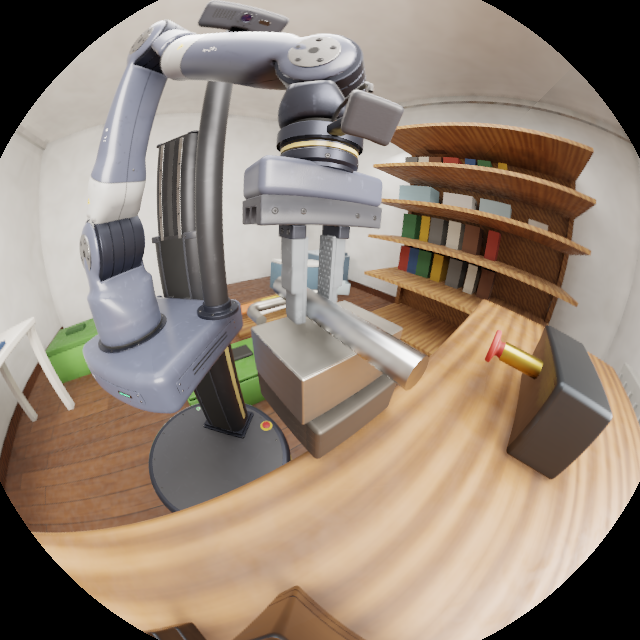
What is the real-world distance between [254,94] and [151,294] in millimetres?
2971

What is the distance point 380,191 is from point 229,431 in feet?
2.848

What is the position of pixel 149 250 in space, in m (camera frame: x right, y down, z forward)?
(-2.269, -0.925, 2.145)

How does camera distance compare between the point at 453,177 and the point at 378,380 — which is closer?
the point at 378,380

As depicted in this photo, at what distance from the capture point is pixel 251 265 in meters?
3.264

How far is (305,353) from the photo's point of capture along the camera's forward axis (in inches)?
6.72

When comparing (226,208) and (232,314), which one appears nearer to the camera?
(232,314)

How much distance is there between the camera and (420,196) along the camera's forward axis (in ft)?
5.489

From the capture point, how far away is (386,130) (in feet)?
0.221

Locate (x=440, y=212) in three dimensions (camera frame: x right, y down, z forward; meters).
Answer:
(1.036, -0.925, 1.500)

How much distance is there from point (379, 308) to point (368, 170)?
187.1 cm

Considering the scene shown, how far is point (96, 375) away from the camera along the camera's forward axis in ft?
0.732

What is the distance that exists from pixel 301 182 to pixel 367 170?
3032mm

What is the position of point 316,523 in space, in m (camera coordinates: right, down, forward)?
(-0.003, 0.174, 0.126)

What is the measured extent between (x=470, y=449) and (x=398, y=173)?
2.102 metres

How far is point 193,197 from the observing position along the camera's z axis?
0.368 m

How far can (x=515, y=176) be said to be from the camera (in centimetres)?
71.2

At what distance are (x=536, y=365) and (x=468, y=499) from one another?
0.201 metres

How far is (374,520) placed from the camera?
0.127 metres

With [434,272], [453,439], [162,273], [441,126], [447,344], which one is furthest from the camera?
[434,272]

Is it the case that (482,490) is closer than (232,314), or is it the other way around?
(482,490)

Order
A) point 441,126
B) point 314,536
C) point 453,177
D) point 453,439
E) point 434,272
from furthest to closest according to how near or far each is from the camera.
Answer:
point 434,272 > point 453,177 > point 441,126 > point 453,439 > point 314,536

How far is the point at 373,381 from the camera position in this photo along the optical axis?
0.727 feet
